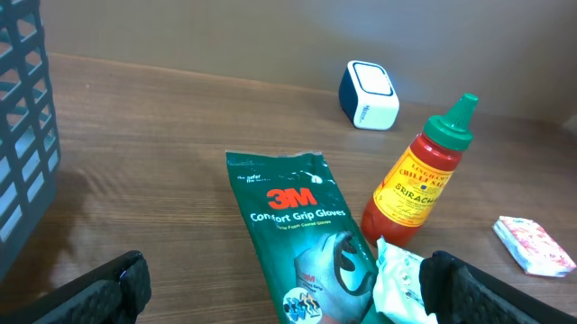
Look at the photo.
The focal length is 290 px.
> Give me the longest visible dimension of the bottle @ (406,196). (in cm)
It comes to about 18.3 centimetres.
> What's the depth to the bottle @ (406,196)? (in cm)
Estimated at 29.7 centimetres.
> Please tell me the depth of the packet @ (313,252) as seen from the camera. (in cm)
28.2 centimetres.
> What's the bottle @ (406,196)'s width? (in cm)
About 4.9 centimetres across.
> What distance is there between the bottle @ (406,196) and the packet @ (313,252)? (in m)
Around 0.110 metres, point to point.
